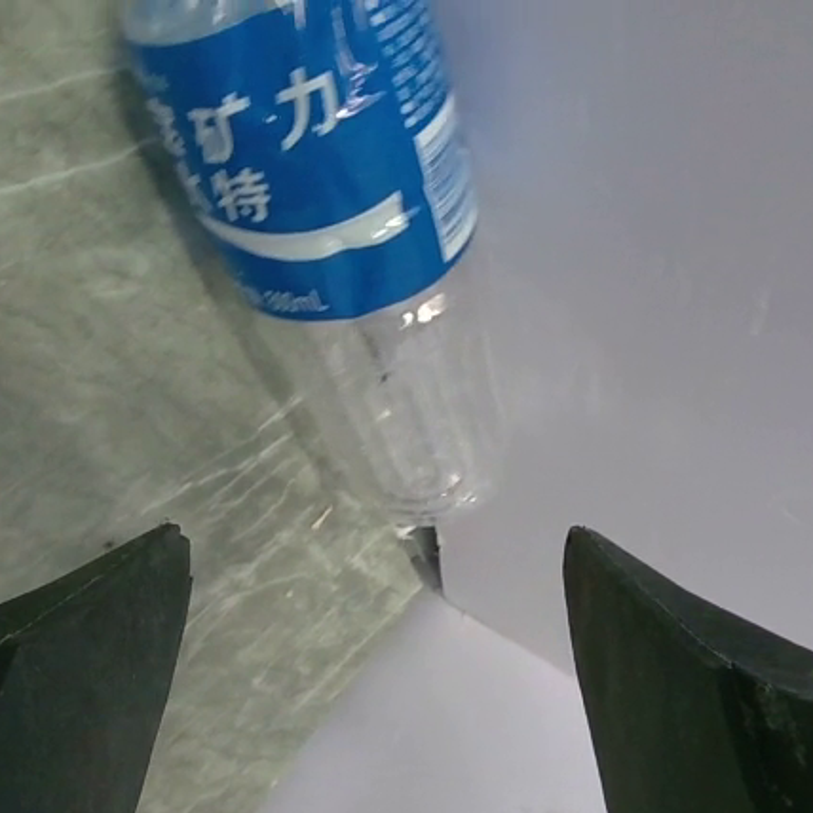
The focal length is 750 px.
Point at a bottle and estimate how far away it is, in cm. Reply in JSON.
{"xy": [302, 113], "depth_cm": 14.3}
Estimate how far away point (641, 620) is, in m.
0.10
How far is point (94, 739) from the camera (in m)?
0.10
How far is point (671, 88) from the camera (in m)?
0.14
